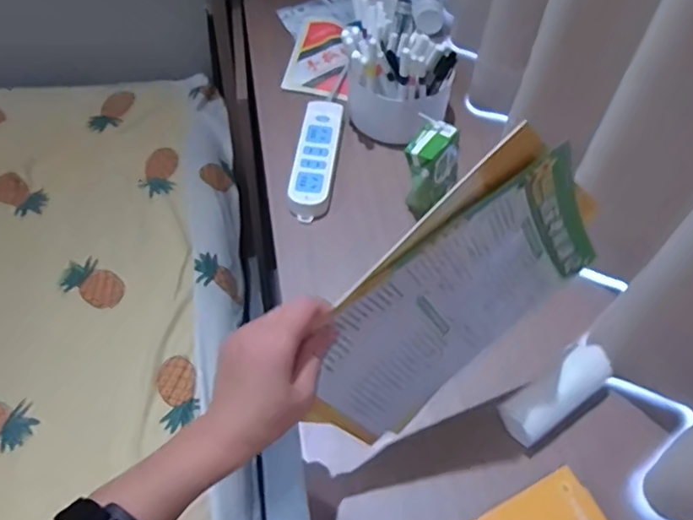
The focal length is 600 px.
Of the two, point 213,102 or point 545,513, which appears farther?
point 213,102

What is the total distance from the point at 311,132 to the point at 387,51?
14.7cm

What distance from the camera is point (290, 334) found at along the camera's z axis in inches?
16.75

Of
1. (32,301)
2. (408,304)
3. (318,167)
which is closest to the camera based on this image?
(408,304)

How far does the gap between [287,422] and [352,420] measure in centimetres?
12.6

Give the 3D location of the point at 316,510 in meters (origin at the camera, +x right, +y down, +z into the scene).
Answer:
(-0.028, 0.238, 0.571)

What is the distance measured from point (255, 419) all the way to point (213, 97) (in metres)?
1.184

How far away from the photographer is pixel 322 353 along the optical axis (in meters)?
0.462

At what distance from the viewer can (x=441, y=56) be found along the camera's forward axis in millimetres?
743

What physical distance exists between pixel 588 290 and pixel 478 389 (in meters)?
0.176

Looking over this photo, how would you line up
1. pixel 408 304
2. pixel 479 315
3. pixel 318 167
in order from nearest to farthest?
pixel 408 304
pixel 479 315
pixel 318 167

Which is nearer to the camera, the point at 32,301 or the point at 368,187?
the point at 368,187

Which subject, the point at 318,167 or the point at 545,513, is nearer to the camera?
the point at 545,513

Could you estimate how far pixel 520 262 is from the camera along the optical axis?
0.524 m

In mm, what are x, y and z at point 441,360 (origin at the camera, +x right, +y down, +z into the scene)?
(88, 93, 554)

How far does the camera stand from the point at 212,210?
130.3 cm

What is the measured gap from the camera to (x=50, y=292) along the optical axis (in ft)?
3.761

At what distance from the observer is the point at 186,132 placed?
1389 mm

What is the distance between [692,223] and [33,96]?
54.64 inches

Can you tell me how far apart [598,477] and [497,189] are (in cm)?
35.7

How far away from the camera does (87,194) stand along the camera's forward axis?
4.160ft

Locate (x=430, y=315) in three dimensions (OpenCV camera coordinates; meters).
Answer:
(0.073, 0.048, 0.514)

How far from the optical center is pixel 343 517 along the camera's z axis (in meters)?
0.560
